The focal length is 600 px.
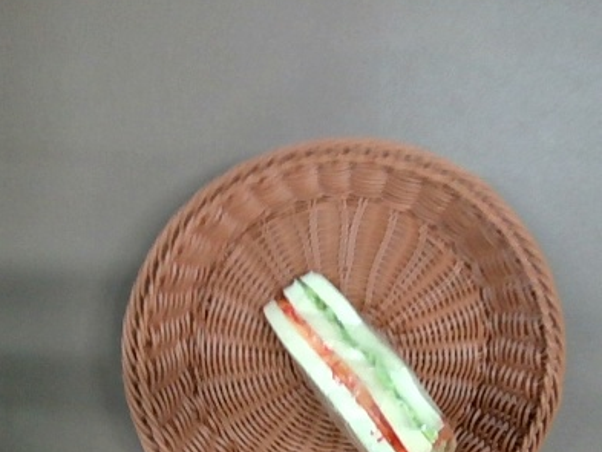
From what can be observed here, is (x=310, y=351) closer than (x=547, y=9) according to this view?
Yes

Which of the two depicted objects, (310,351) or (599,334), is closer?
(310,351)

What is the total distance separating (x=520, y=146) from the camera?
17.03 inches

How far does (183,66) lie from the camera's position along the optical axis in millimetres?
421

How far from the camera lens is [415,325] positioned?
424 millimetres

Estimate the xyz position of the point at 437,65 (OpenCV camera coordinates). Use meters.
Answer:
(0.094, -0.111, 0.426)

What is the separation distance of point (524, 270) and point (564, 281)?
7.6cm

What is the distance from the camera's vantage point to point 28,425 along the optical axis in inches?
17.28

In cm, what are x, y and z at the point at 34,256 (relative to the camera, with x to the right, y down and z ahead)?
(-19.5, 2.3, 42.8)

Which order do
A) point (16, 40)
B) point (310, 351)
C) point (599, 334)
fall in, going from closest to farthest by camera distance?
1. point (310, 351)
2. point (16, 40)
3. point (599, 334)

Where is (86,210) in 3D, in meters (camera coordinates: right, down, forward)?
(-0.155, -0.011, 0.427)

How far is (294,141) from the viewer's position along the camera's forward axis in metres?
0.43

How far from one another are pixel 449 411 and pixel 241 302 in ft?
0.57

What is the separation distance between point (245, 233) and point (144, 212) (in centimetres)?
7.6

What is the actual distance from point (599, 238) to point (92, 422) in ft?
1.33

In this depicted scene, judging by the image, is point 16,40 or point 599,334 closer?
point 16,40

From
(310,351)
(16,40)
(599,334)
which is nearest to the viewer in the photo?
(310,351)

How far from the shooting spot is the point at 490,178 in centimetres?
43.4

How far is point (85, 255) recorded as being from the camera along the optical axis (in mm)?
429

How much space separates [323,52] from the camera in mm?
423

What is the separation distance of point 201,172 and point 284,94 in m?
0.08

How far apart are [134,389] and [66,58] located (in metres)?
0.23

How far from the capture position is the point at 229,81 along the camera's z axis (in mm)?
422
